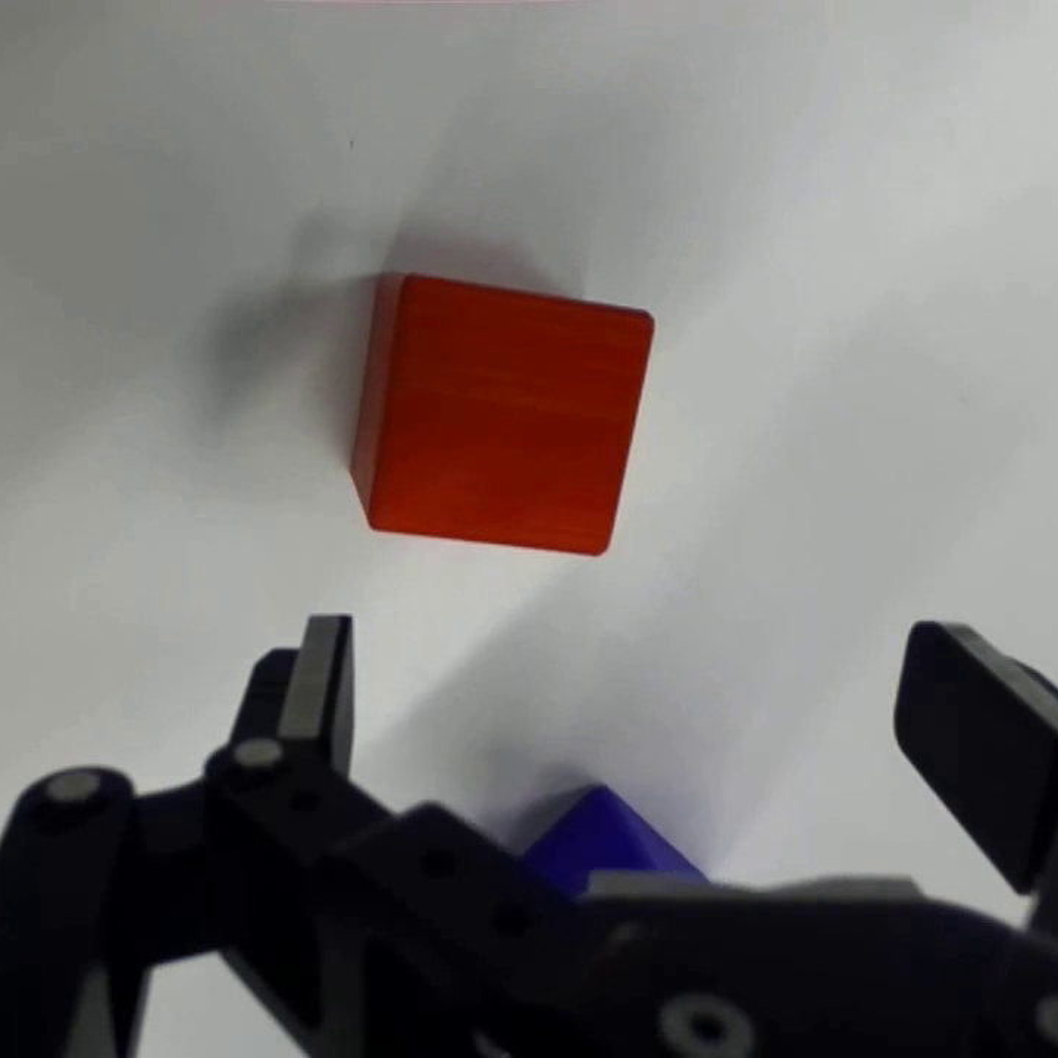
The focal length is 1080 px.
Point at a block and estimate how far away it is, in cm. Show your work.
Position in the image: (503, 376)
Edge pixels: (477, 541), (518, 292)
Size in the image = sqrt((518 - 477)**2 + (541 - 292)**2) = 252 px
Physical size ~ 5.1 cm
Depth = focal length * physical size / size in the image = 1080 * 5.1 / 252 = 21.9 cm
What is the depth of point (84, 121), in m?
0.225
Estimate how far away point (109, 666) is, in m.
0.259
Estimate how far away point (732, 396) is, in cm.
26.7
